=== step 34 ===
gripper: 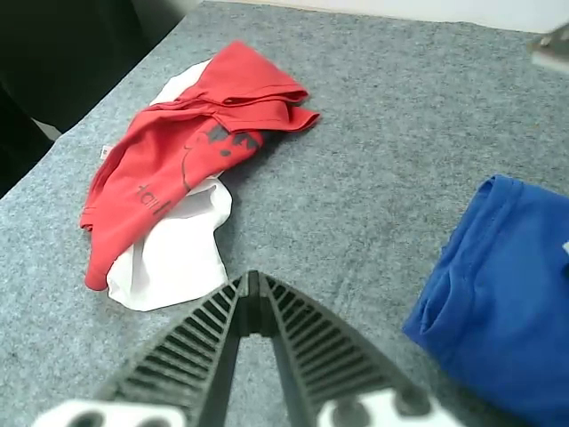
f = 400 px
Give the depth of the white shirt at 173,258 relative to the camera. Close to 32.1 cm.
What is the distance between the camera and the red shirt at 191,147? The red shirt at 191,147 sits about 36.9 cm away.
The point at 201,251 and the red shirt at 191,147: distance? Roughly 10.6 cm in a straight line.
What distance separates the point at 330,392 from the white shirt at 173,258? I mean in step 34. Looks like 25.7 cm.
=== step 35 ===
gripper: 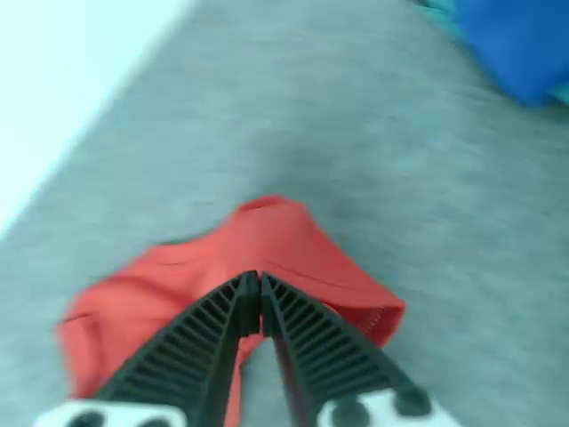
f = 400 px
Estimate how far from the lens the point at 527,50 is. 29.9 cm, roughly.
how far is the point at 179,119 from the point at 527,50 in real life About 31.4 cm apart.
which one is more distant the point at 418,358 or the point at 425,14 The point at 425,14 is more distant.
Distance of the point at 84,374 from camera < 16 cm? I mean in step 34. No
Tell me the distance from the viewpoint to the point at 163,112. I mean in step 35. Somewhere near 42.5 cm.
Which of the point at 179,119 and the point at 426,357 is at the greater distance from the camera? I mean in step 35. The point at 179,119, I'd say.
